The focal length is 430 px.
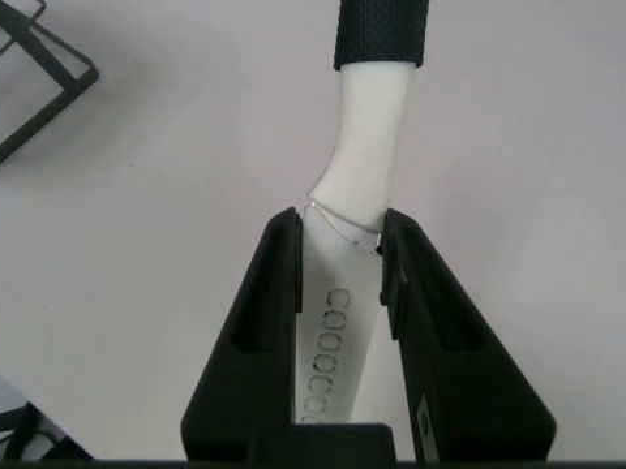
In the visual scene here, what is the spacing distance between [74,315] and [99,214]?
70 mm

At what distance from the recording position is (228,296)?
0.270 meters

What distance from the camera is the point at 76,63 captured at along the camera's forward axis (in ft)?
1.109

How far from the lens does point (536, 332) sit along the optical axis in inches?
10.24

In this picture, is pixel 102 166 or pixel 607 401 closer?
pixel 607 401

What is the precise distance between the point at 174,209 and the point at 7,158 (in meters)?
0.138

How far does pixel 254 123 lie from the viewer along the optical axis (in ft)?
1.032

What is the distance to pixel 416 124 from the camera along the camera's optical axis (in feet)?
1.020

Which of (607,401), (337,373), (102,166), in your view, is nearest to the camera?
(337,373)

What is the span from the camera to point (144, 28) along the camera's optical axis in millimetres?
350

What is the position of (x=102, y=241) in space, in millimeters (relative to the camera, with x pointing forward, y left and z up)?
(285, 142, -5)

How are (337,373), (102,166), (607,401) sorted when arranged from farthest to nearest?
(102,166), (607,401), (337,373)

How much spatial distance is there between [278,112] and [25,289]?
8.25 inches

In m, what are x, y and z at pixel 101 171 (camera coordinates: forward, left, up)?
(0.305, 0.153, 0.046)

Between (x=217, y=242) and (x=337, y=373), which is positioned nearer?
(x=337, y=373)

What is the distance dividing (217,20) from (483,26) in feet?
0.708

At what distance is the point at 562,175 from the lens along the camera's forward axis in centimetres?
29.6

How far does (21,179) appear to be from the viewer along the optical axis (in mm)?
305

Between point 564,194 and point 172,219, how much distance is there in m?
0.269

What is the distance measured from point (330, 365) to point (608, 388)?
212mm

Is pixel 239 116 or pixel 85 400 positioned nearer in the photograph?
pixel 85 400

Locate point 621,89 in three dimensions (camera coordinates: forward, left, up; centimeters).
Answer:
(31.9, -23.3, 11.0)

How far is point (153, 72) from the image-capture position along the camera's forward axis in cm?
33.4
